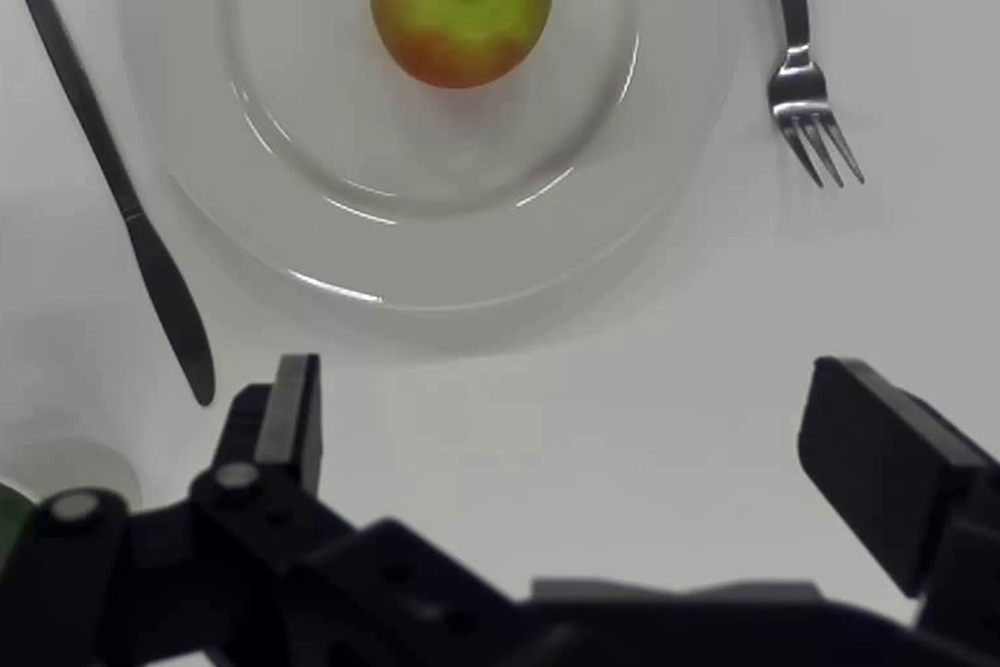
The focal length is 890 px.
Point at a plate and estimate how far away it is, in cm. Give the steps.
Pixel: (428, 198)
Edge pixels: (126, 60), (736, 60)
Span in pixels = 736 - 126 = 610 px
True span: about 25.5 cm
Depth = focal length * true span / span in pixels = 890 * 25.5 / 610 = 37.2 cm
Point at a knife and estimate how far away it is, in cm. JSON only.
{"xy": [163, 280], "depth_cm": 39.4}
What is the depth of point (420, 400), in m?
0.39
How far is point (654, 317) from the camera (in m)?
0.39
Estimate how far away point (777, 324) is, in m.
0.39
